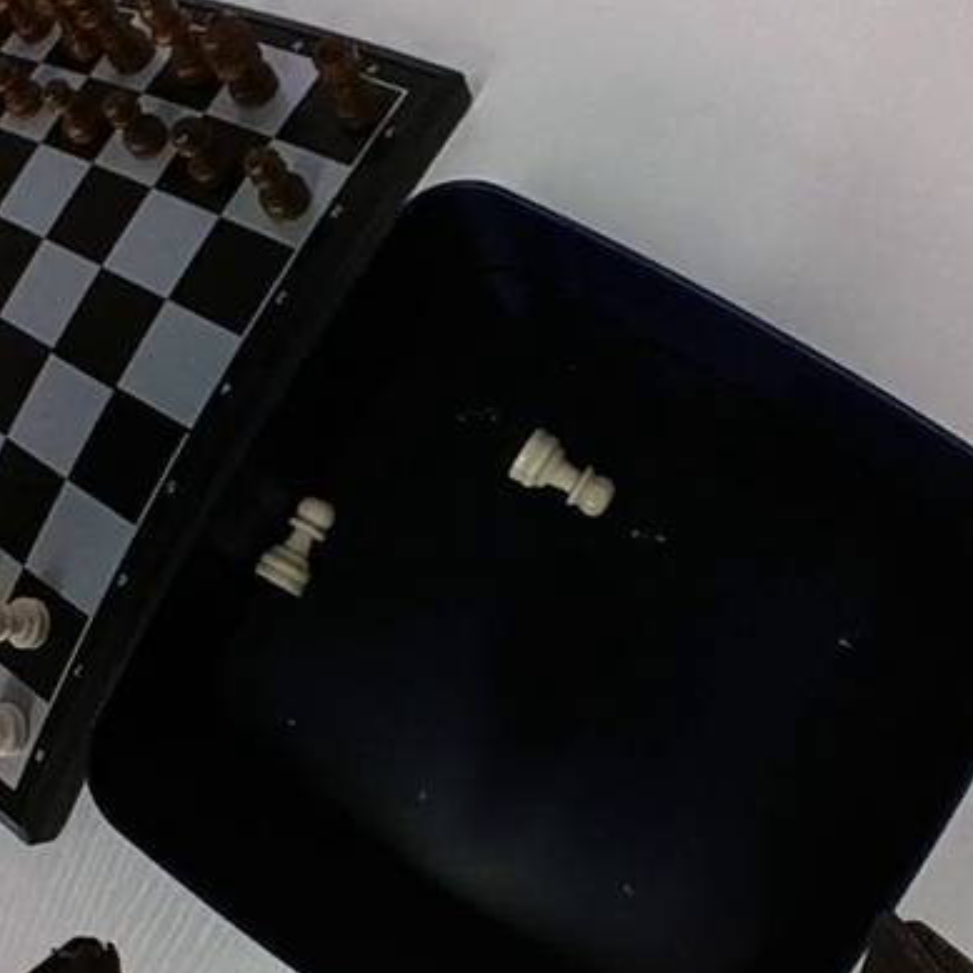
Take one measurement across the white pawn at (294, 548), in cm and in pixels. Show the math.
Physical size ≈ 2.6 cm
Edges: (277, 584), (318, 501)
Size in pixels = √((318 - 277)² + (584 - 501)²) = 93 px
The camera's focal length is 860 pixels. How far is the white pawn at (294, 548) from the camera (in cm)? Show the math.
Distance from the camera = focal length · physical size / size in pixels = 860 · 2.6 / 93 = 24.0 cm
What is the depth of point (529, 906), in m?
0.229
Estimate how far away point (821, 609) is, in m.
0.228
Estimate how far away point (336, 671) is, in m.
0.243
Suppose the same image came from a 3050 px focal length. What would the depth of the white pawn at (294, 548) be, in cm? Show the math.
Distance from the camera = focal length · physical size / size in pixels = 3050 · 2.6 / 93 = 85.3 cm
